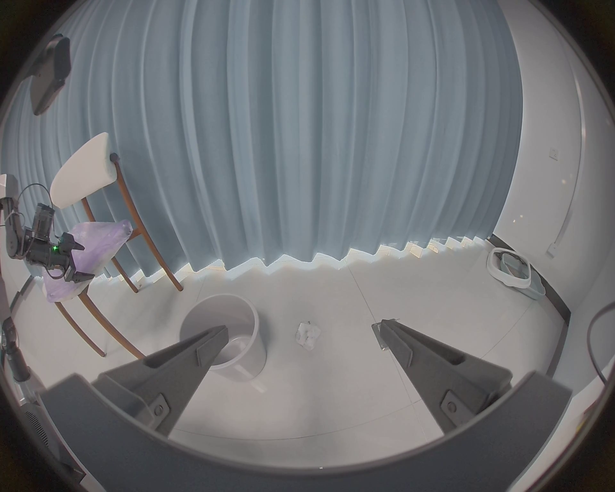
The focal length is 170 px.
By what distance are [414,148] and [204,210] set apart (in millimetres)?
1023

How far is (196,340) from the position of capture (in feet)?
0.219

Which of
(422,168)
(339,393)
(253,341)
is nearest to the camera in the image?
(253,341)

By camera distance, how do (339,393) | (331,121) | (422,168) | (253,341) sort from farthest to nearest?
(422,168) > (331,121) > (339,393) > (253,341)

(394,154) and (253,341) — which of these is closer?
(253,341)

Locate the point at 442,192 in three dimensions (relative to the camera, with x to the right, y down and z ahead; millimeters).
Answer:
(735, -292, 724)

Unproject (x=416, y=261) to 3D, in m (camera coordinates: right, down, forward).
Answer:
(0.668, 0.091, 0.900)

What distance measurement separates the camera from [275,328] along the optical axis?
601mm

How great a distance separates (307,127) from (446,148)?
679 mm

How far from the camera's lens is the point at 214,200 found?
62.4 centimetres

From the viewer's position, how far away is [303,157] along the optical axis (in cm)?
58.8

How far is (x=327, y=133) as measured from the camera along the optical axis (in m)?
0.592

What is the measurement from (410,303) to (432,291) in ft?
0.546

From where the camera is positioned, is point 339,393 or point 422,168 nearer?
point 339,393

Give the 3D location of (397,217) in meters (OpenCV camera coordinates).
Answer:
(0.483, -0.160, 0.821)

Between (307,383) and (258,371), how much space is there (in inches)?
6.18

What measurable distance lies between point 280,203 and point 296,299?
43.9cm

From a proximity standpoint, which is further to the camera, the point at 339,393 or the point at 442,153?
the point at 442,153

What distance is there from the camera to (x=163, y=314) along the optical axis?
0.607m

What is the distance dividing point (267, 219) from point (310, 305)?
42.1 cm

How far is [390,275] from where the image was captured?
32.16 inches

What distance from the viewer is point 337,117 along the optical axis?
544 mm

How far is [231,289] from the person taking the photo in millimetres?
755
